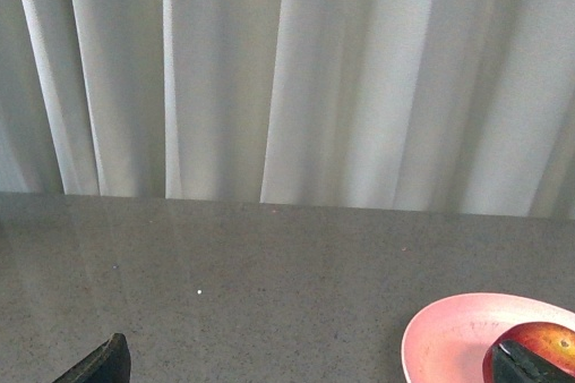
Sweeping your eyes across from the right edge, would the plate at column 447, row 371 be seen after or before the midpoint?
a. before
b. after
a
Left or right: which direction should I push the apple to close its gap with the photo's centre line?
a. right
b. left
b
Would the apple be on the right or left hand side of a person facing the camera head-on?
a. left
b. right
a
